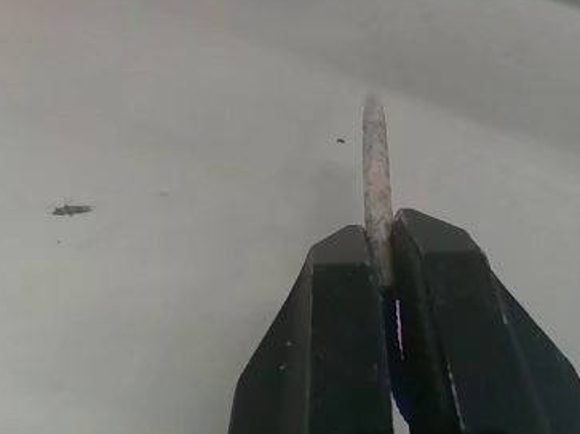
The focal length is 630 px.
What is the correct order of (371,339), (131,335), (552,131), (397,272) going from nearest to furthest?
(371,339) < (397,272) < (131,335) < (552,131)

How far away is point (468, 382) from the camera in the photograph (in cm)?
6.1

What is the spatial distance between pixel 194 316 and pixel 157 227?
2.3cm

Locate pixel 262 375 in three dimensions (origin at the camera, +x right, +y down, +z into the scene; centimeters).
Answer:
(-0.3, 1.7, 6.9)

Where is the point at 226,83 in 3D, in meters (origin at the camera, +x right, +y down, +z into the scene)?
(-0.017, -0.036, 0.168)

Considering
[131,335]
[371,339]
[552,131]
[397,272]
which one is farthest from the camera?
[552,131]

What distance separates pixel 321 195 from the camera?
5.88 inches

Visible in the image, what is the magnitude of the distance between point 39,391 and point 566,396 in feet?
0.314

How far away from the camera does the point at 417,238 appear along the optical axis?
81 mm

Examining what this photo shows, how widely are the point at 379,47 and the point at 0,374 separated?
0.422 ft

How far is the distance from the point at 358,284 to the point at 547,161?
11.4 cm

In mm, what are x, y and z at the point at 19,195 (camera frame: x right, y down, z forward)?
(-60, -5, 144)

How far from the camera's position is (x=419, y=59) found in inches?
7.17

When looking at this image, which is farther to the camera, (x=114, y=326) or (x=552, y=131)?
(x=552, y=131)

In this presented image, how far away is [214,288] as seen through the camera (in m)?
0.135

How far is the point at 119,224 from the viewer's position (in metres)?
0.142

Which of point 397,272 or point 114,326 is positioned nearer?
point 397,272

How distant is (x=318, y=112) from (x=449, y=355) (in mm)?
110

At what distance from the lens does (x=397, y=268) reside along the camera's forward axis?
8.7cm

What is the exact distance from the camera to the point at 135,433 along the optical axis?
118 mm

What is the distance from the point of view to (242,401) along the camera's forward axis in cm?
6.7
